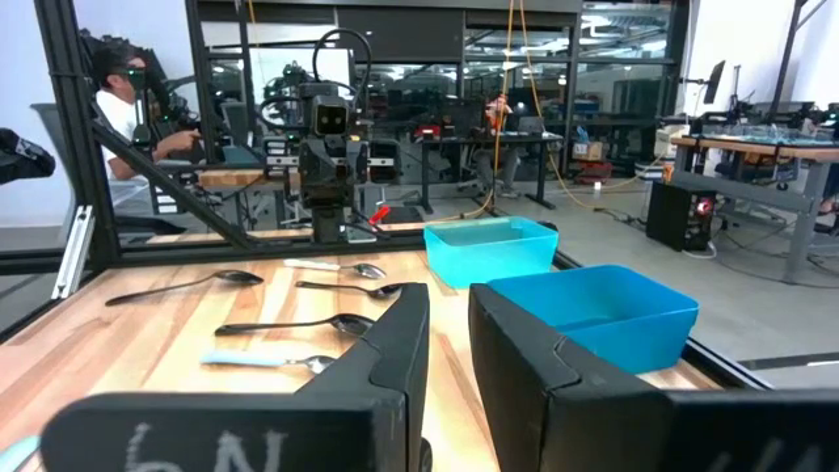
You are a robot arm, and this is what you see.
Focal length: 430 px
To reach the light-blue handle at (237, 358) starting at the metal spoon at (380, 294), which would be the wrong way to move in the image, left or right?
a) left
b) right

b) right

In the camera's view, which way would the light-blue handle at (237, 358) need to slide to line up with the metal spoon at (380, 294): right or left?
a) left
b) right

b) right

